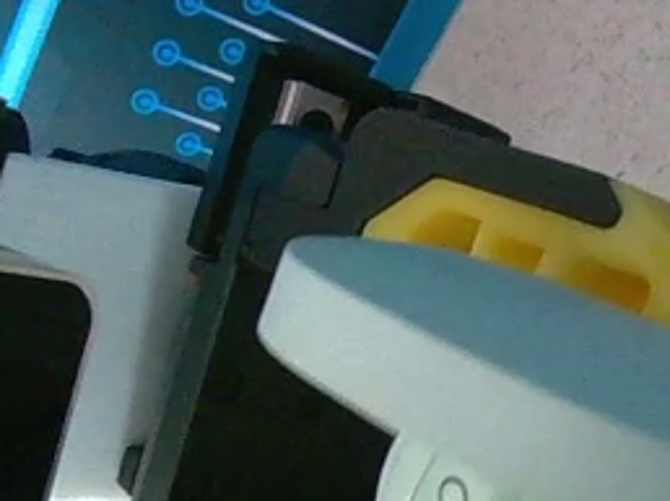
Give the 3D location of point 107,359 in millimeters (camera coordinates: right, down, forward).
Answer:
(-35, 17, 166)

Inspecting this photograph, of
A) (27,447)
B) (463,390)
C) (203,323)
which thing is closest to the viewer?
(463,390)

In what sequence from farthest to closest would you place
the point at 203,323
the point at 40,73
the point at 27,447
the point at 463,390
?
1. the point at 40,73
2. the point at 203,323
3. the point at 27,447
4. the point at 463,390

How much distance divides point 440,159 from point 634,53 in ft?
1.433

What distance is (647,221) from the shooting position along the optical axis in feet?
0.363

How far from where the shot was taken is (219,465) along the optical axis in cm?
15.5

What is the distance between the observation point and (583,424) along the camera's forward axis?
2.69 inches

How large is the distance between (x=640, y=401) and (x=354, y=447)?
0.316 feet

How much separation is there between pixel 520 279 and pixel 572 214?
0.021 metres

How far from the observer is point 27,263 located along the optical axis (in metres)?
0.130

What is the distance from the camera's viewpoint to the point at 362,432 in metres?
0.164

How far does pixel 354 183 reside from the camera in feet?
0.440

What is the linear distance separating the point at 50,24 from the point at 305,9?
0.161 meters

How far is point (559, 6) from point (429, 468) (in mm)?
518

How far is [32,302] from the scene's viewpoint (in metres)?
0.129

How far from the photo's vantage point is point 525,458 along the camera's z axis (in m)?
0.070

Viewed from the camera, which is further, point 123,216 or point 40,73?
point 40,73

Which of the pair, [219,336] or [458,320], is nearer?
[458,320]

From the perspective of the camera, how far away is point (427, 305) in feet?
0.276

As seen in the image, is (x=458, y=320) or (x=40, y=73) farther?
(x=40, y=73)

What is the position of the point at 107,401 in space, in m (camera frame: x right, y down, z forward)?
(-0.035, 0.024, 0.167)

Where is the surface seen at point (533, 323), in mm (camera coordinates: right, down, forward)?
(17, 6, 85)

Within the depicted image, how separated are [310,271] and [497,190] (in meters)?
0.041
